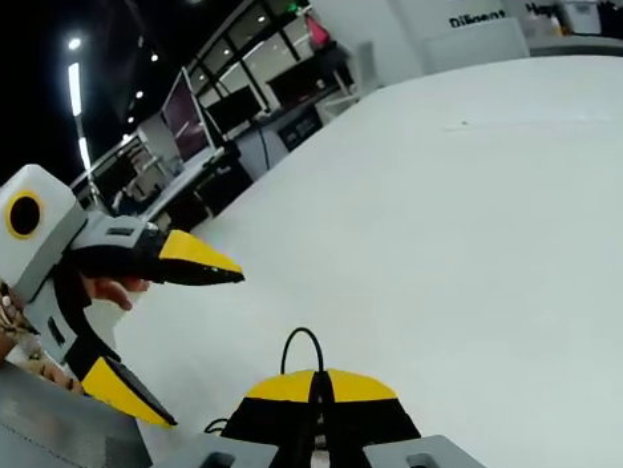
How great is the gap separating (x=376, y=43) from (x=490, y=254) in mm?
2323

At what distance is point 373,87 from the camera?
186.7 cm

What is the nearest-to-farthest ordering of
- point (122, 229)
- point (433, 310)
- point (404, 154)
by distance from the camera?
point (122, 229), point (433, 310), point (404, 154)

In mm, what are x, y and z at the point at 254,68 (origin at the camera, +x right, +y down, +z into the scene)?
(-858, -2423, 3552)

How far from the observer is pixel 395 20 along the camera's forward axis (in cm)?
169.2

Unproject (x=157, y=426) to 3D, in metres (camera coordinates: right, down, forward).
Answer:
(-0.152, 0.187, 0.196)

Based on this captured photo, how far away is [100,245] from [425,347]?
21.3 centimetres

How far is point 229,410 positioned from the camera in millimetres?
185

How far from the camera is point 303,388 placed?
0.08 meters

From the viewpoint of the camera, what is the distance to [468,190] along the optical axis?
0.25 metres

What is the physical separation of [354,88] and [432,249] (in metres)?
2.16

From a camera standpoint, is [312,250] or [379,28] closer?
[312,250]

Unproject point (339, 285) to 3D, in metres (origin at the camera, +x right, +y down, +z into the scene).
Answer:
(0.025, 0.046, 0.246)

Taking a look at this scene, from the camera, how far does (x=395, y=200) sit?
0.31 meters

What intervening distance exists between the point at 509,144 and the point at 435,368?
294 millimetres

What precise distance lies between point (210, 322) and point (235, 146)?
1.866ft

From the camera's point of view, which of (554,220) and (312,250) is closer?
(554,220)

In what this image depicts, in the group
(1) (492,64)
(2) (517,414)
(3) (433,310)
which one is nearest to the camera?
(2) (517,414)

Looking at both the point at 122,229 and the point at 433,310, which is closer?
the point at 122,229

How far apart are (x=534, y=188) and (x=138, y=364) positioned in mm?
504

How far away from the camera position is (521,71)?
48.6cm

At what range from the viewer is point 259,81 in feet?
12.06

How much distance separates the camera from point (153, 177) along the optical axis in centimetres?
403.4
